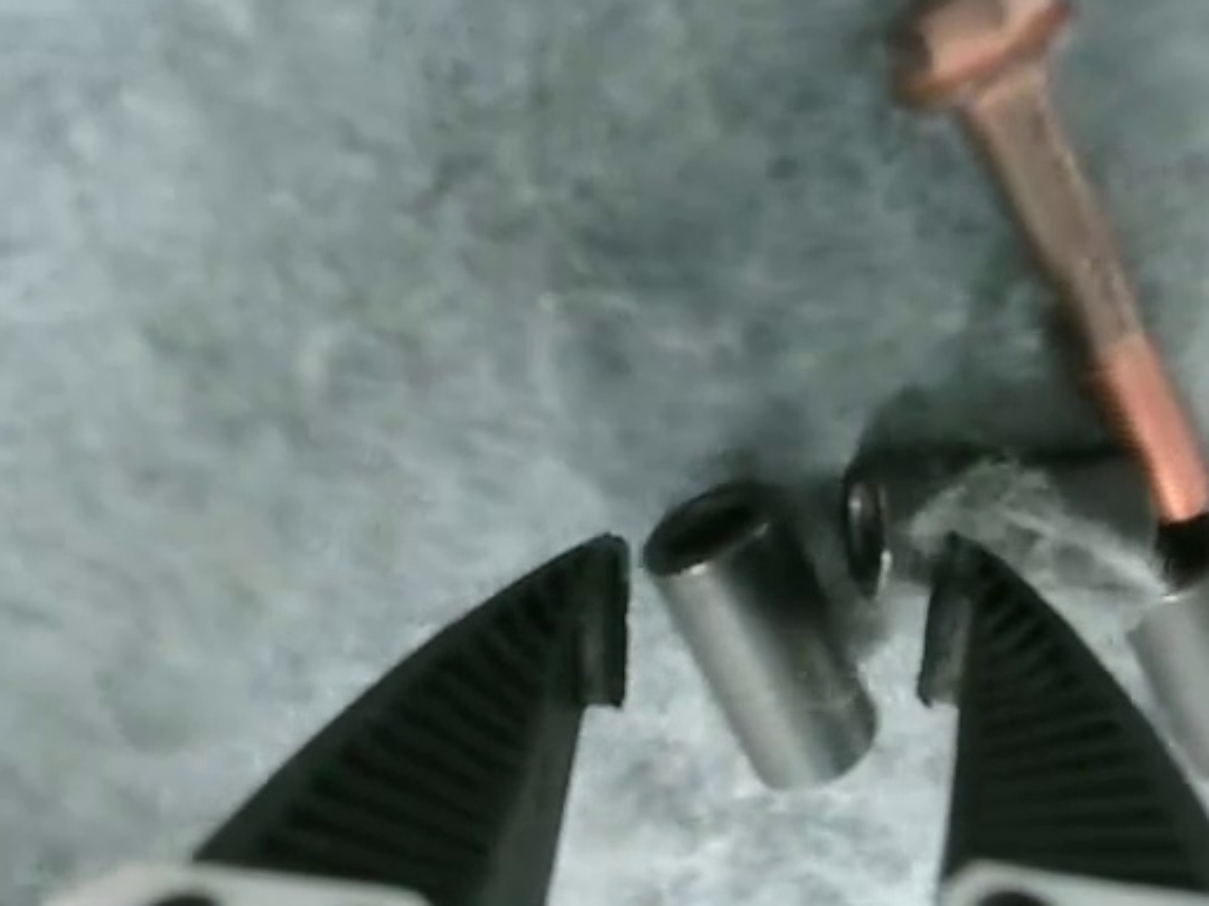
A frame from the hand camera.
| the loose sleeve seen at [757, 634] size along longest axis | 4 centimeters |
